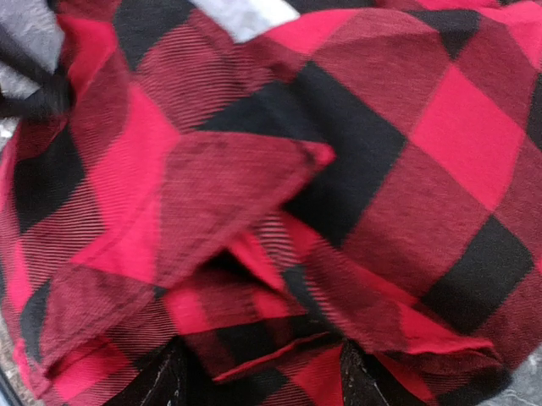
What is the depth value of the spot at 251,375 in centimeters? Roughly 8.8 cm.
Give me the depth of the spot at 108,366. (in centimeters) Roughly 8.5 cm.
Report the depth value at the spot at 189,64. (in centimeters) Roughly 8.1 cm.
